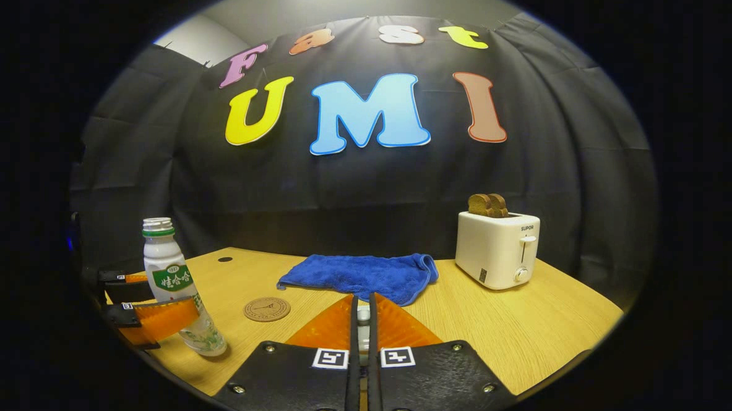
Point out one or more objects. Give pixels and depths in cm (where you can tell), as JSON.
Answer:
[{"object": "bottle", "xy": [174, 280]}, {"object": "white toaster", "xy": [497, 249], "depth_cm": 29.5}, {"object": "blue cloth", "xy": [362, 275], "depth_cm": 39.8}, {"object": "wooden table", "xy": [517, 336]}, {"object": "round brown coaster", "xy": [266, 308], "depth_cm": 26.9}]

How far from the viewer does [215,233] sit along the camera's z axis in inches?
25.12

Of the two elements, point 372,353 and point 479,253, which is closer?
point 372,353

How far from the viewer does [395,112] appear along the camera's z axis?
554mm

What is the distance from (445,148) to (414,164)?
115 mm

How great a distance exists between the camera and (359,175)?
22.83 inches

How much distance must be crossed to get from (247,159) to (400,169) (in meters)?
0.56

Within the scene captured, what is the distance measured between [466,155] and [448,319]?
0.51m

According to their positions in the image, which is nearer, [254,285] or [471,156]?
[254,285]

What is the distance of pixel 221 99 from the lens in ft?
1.96

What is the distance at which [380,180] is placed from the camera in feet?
1.88

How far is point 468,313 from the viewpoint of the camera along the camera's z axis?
0.798 feet

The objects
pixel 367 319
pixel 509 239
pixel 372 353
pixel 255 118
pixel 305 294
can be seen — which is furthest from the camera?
pixel 255 118

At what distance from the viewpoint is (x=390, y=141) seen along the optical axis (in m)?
0.56

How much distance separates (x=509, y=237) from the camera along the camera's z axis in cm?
28.0

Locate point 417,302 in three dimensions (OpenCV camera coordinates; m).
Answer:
(0.096, 0.200, 0.312)

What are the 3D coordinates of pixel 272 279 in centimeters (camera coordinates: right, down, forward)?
(-22.9, 20.6, 41.4)

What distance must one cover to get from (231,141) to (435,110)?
769 mm
